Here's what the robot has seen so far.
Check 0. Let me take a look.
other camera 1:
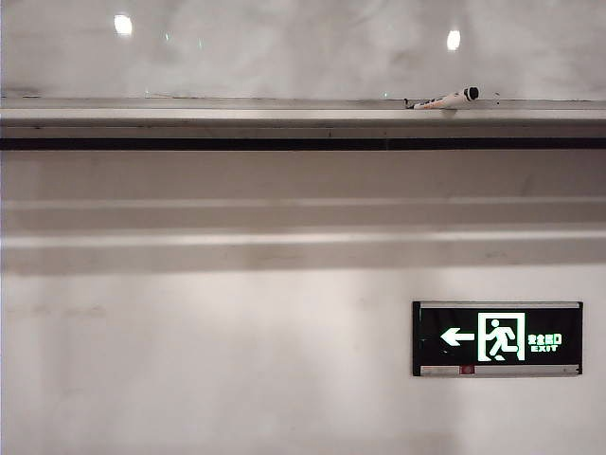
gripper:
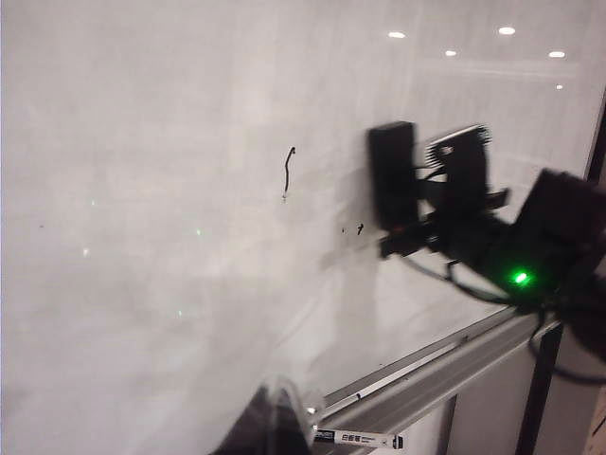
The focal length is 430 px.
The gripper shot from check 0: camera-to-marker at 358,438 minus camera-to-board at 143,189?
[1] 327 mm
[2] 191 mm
2
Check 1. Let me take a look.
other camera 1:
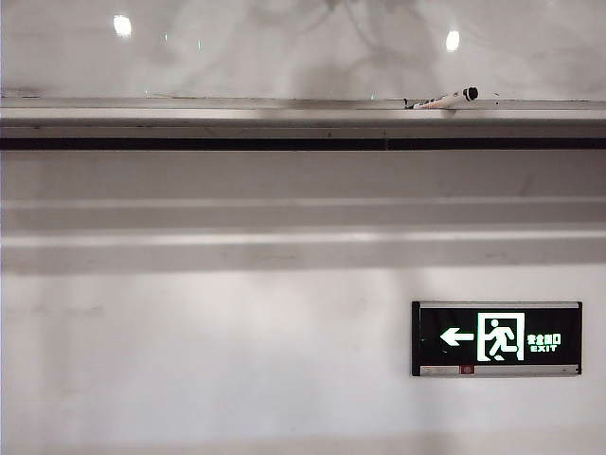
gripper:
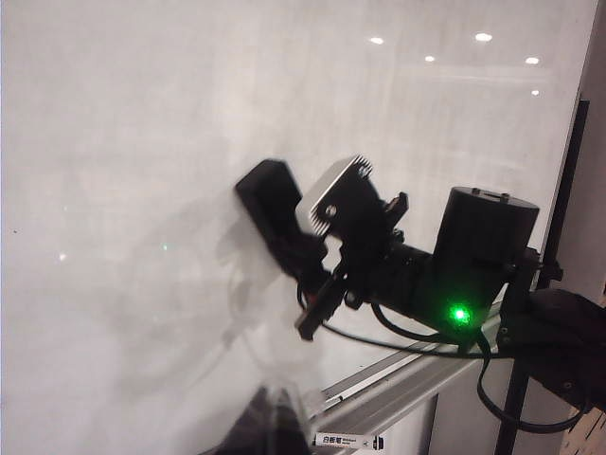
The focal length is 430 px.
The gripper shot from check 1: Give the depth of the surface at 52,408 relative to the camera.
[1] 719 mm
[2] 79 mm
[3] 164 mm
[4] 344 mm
4
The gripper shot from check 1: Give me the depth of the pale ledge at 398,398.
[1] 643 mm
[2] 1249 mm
1
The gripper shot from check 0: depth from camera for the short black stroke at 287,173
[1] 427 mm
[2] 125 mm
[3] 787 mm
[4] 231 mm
1
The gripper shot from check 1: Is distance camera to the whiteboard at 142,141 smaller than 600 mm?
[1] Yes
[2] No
1
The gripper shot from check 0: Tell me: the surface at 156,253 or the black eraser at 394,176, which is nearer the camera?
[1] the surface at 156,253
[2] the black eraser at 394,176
1
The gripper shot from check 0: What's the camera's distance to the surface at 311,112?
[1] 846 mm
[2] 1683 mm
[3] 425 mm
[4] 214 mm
3
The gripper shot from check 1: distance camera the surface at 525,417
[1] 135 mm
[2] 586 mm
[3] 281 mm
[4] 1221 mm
4
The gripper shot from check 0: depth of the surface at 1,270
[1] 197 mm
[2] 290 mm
2
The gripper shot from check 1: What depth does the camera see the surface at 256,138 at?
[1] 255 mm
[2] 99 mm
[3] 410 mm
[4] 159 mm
3
